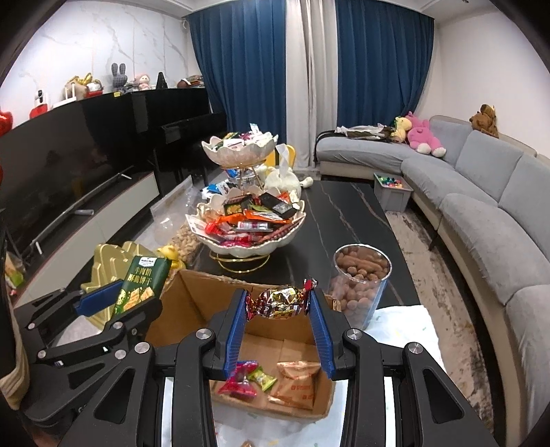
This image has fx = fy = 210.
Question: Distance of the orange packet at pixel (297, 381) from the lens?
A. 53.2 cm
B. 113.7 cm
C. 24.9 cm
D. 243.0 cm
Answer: C. 24.9 cm

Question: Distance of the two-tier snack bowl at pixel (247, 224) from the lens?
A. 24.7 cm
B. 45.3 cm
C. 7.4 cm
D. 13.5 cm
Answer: B. 45.3 cm

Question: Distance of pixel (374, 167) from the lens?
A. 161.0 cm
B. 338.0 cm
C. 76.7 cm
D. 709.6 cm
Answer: A. 161.0 cm

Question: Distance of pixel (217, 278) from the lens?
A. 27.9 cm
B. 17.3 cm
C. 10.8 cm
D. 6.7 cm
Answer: A. 27.9 cm

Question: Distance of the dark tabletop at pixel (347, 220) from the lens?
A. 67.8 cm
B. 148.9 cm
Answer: A. 67.8 cm

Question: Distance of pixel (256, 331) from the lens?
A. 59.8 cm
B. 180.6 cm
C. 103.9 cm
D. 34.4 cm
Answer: D. 34.4 cm

